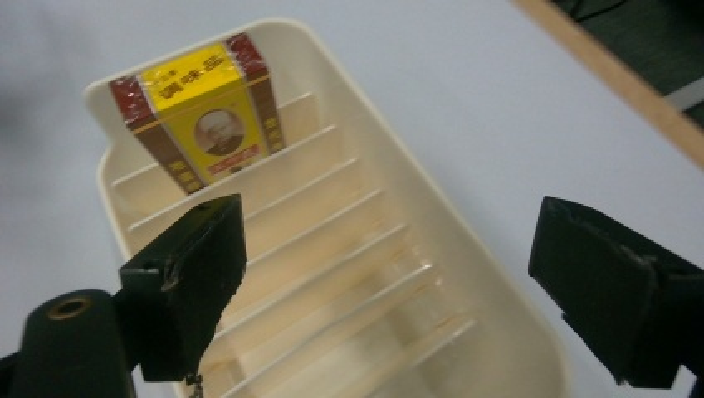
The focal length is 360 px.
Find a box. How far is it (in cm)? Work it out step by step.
Pixel: (196, 105)
Edges: (141, 140), (271, 92)
Apparent span = sqrt((271 - 141)^2 + (140 - 92)^2) = 139 px
True span ≈ 5.6 cm
Depth = focal length * true span / apparent span = 360 * 5.6 / 139 = 14.5 cm
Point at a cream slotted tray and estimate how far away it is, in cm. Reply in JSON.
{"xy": [382, 247], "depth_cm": 18.9}
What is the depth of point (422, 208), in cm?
17.4
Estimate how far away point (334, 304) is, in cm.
22.8
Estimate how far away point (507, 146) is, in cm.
28.8
